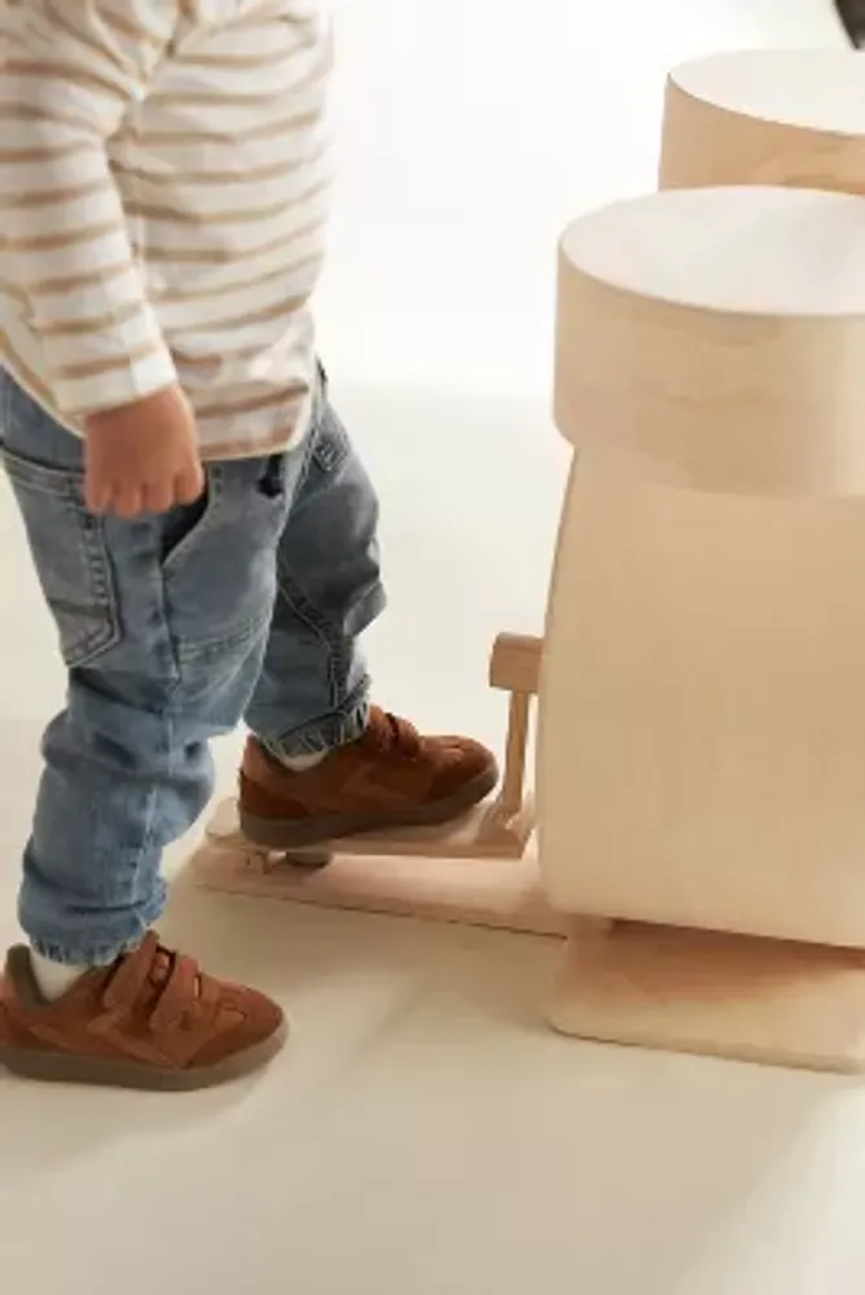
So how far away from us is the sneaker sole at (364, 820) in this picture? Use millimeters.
Approximately 2003 millimeters.
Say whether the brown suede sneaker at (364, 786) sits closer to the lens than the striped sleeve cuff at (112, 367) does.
No.
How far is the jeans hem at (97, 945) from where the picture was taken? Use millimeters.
Approximately 1825 millimeters.
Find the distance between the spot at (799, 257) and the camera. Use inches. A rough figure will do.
Approximately 67 inches.
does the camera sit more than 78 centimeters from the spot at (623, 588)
Yes.
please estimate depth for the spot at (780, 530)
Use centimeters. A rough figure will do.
Approximately 176 centimeters.
